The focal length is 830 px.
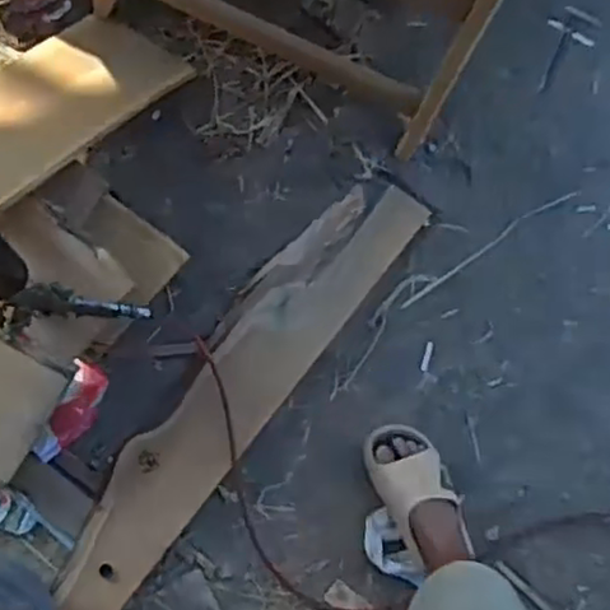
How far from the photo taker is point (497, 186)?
1.424 meters

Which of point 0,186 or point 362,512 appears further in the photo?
point 362,512

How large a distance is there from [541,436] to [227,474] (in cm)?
51.6

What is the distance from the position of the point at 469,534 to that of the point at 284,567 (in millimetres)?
303

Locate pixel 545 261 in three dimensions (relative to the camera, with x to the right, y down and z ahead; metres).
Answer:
(0.387, -0.067, 1.414)

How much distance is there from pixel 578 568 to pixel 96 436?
805 mm

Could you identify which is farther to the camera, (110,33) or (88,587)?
(110,33)

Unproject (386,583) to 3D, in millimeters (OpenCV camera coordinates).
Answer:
(128, 448, 1321)

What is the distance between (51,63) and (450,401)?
2.763 feet

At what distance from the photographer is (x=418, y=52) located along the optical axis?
4.588ft

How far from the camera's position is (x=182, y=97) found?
55.67 inches

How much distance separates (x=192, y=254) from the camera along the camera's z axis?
1361mm

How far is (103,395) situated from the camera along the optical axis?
131.8 centimetres

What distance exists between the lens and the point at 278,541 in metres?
1.326

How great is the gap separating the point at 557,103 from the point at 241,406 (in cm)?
72.7

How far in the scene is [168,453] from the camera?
4.253 ft

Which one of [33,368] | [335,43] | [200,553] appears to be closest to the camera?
[33,368]

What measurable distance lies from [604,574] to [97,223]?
981 millimetres

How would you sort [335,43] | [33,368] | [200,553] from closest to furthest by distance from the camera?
[33,368] → [200,553] → [335,43]

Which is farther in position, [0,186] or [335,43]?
[335,43]

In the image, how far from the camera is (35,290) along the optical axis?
1.122 meters

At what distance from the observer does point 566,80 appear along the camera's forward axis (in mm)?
1458

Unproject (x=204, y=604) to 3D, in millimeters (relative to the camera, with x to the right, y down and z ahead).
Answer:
(-161, 478, 1279)
